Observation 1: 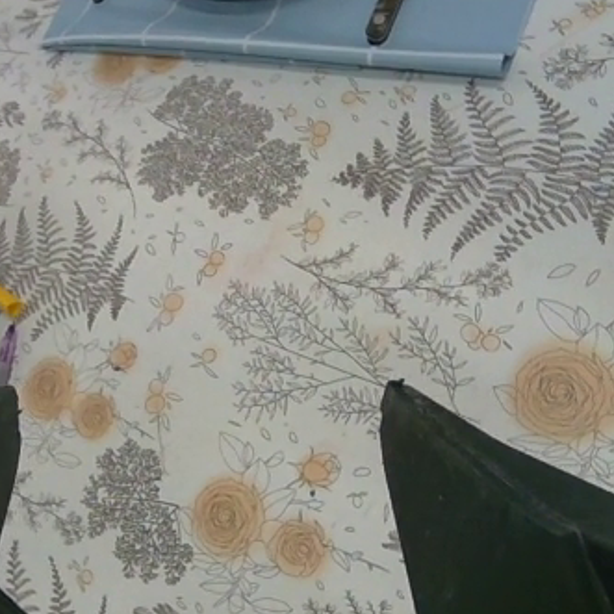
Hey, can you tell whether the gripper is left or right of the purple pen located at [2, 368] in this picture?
right
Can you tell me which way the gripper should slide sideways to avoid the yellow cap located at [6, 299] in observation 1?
right
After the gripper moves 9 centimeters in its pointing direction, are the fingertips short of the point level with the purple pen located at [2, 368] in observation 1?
Yep
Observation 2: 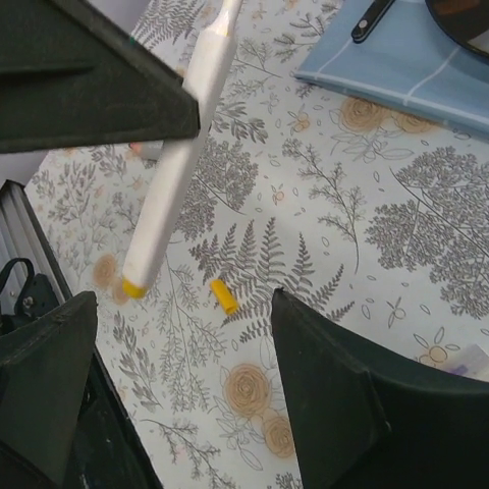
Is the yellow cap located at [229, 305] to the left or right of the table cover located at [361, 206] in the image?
left
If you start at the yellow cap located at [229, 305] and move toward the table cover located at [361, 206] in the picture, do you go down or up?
up
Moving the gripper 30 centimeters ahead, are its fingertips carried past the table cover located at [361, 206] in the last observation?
Yep
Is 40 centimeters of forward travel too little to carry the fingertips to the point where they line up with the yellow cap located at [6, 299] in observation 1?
Nope
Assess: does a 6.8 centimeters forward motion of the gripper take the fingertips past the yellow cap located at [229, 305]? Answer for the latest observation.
Nope
